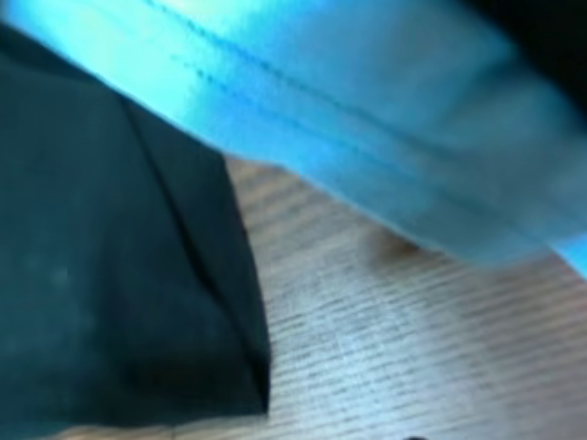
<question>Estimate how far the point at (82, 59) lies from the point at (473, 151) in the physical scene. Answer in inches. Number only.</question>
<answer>2.9</answer>
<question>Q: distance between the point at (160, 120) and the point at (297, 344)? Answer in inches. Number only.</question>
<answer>2.3</answer>
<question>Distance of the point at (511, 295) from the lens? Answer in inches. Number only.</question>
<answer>4.9</answer>
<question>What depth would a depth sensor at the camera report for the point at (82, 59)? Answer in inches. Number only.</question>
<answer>4.3</answer>
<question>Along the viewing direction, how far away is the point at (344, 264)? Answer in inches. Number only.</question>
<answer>4.9</answer>
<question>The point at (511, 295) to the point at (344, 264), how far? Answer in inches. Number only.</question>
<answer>1.3</answer>
